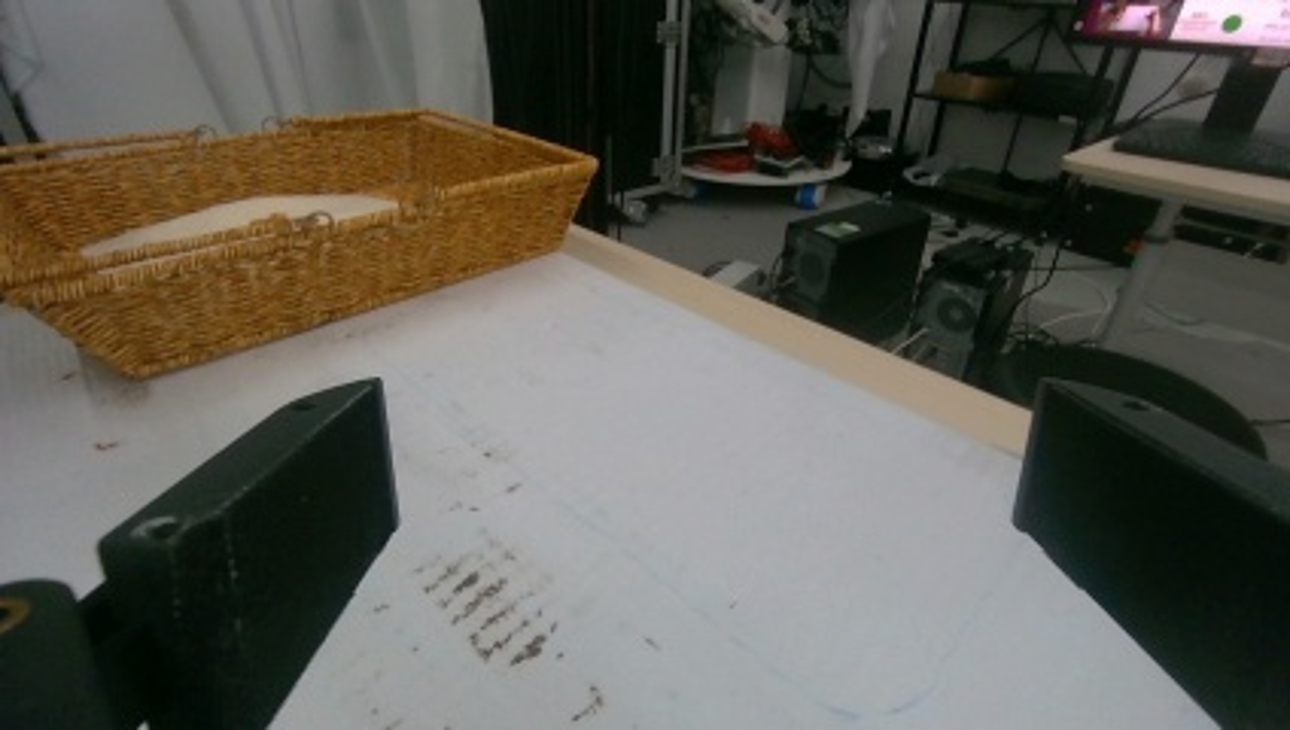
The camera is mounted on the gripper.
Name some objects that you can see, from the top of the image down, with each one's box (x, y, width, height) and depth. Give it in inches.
white curtain: [0, 0, 493, 140]; 56.3 in
black curtain: [481, 0, 127, 231]; 56.3 in
brown wicker basket: [0, 110, 596, 267]; 19.5 in
black keyboard: [1114, 119, 176, 60]; 48.1 in
white desk: [1062, 140, 228, 207]; 40.3 in
black computer tower: [1068, 186, 91, 79]; 92.7 in
black computer tower: [776, 201, 155, 143]; 63.0 in
white desk: [0, 231, 1211, 499]; 13.1 in
black computer tower: [913, 240, 121, 143]; 55.5 in
black round stool: [983, 347, 283, 112]; 35.3 in

